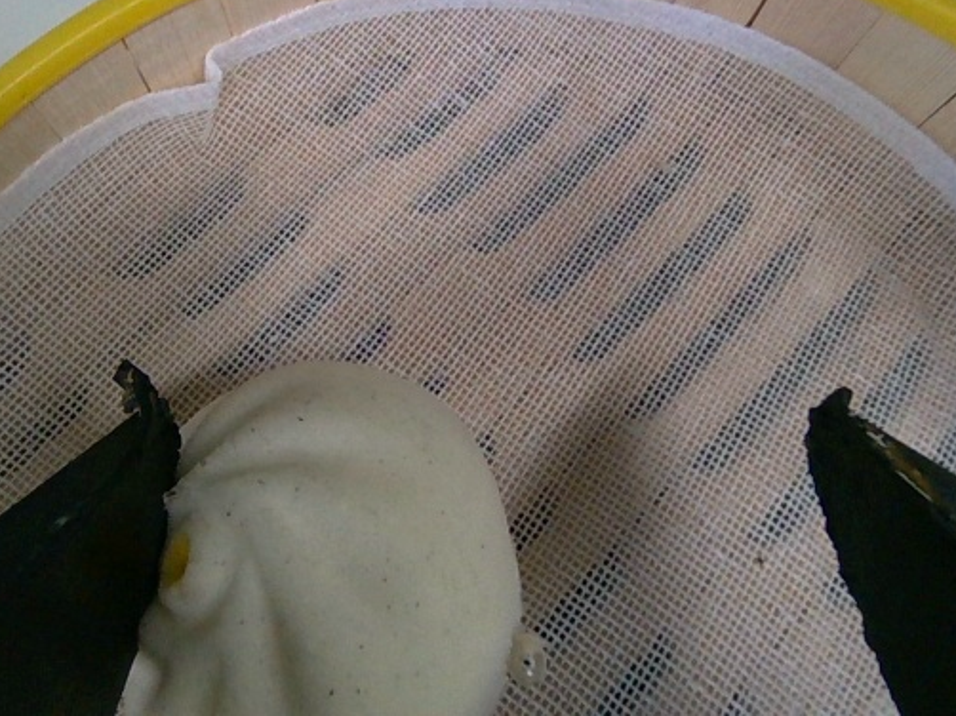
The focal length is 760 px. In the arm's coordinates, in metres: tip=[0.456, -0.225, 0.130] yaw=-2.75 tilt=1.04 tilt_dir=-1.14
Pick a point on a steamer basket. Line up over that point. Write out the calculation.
Steamer basket: at (926, 54)
Going straight down, the gripper lands at: (482, 429)
Error right in the image ≈ 0.074 m
Error up in the image ≈ 0.061 m
Image right, in the arm's axes = (cos(yaw), sin(yaw)) = (cos(-2.75), sin(-2.75)) = (-0.924, -0.382)
Image up, in the arm's axes = (-sin(yaw), cos(yaw)) = (0.382, -0.924)
Move = error right × image right + error up × image up = 0.074 × (-0.924, -0.382) + 0.061 × (0.382, -0.924) = (-0.045, -0.085) m
Goal = tip + move = (0.456, -0.225) + (-0.045, -0.085) = (0.411, -0.310) m
Length of the move = √((-0.045)² + (-0.085)²) = 0.096 m
Already lined up (within 0.02 m)? 0.096 ≥ 0.02, so no
